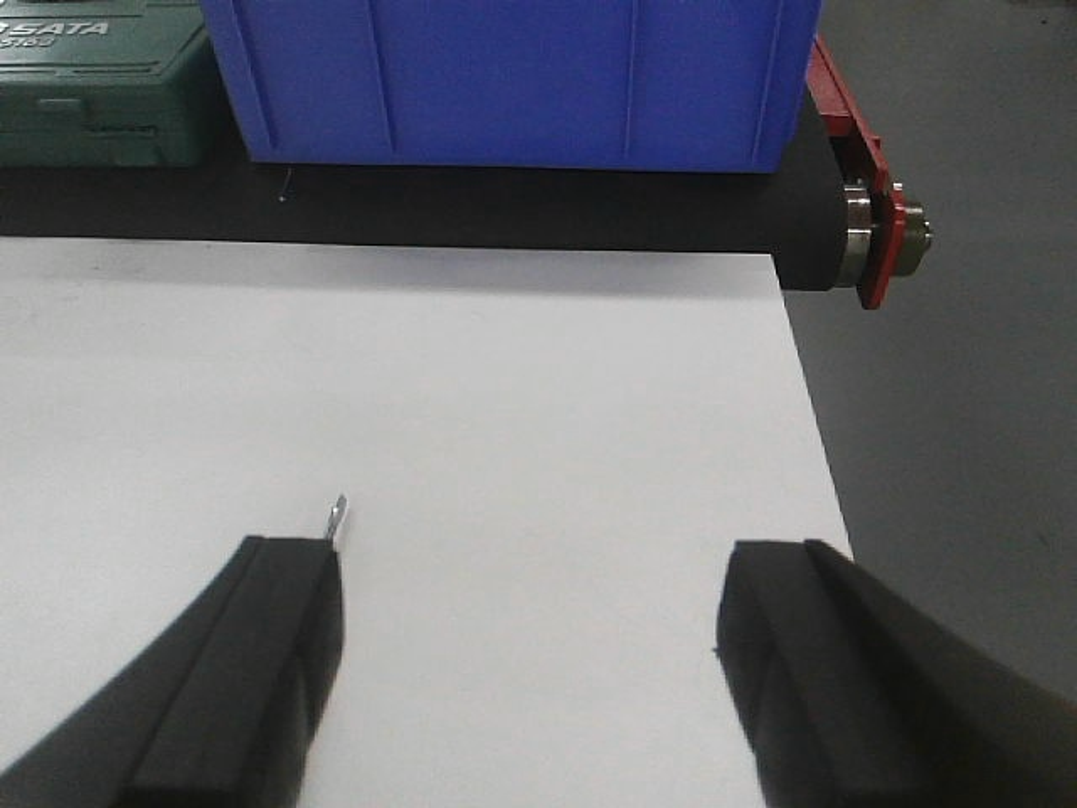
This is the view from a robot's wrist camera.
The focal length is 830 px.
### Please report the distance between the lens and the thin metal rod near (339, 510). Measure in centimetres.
Around 47.0cm

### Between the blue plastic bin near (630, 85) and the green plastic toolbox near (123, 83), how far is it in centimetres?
Around 39.9cm

